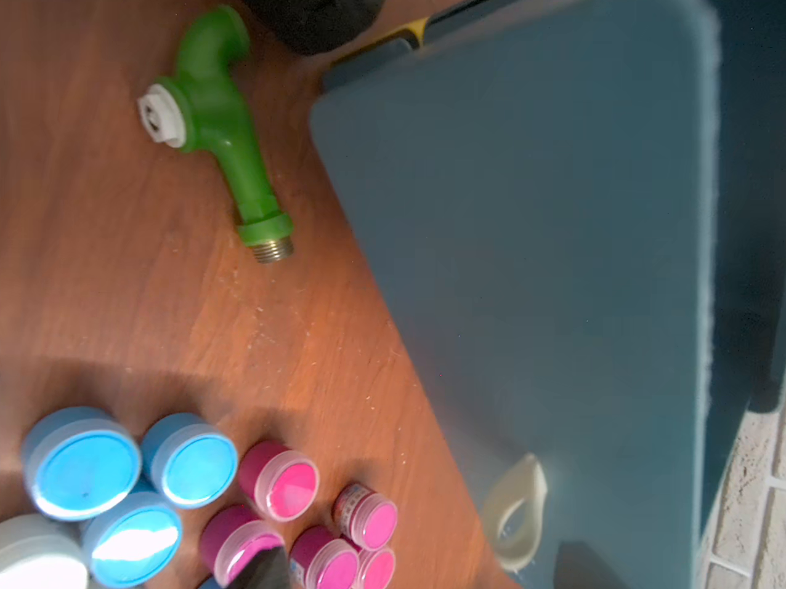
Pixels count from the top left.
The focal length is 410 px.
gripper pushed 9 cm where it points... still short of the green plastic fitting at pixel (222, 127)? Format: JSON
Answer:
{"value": true}
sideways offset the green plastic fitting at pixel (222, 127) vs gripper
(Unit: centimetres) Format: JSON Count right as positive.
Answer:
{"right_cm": -9}
